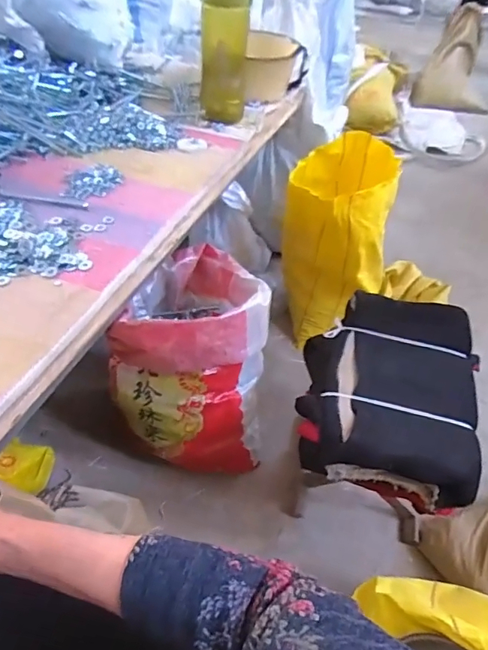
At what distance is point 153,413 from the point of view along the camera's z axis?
0.855 m

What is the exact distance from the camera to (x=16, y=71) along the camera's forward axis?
98.7cm

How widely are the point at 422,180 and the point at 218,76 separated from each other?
1.264 m

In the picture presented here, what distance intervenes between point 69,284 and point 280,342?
30.02 inches

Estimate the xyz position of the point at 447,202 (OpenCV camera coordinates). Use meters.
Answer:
(0.766, -0.443, 1.905)

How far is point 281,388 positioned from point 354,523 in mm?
391

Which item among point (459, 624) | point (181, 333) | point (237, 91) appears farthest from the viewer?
point (237, 91)

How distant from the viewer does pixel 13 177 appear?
0.866 m

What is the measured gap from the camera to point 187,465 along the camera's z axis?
3.114ft

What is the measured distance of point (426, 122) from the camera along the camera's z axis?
8.205 feet

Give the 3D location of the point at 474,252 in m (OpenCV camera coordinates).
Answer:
(0.713, -0.213, 1.549)

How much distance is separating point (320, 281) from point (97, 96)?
2.155 feet

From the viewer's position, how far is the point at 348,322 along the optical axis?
0.943 metres

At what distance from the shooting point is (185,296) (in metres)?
1.011

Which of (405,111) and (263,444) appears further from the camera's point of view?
(405,111)

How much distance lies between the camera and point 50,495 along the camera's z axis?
0.725m

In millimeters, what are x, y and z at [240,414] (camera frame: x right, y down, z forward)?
(-7, 180, 908)

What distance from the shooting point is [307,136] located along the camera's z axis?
4.106ft

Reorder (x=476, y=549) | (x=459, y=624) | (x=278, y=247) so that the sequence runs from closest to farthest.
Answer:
(x=459, y=624), (x=476, y=549), (x=278, y=247)

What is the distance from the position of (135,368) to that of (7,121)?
530mm

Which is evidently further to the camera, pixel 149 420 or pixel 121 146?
pixel 121 146

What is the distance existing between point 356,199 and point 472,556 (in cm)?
73.0
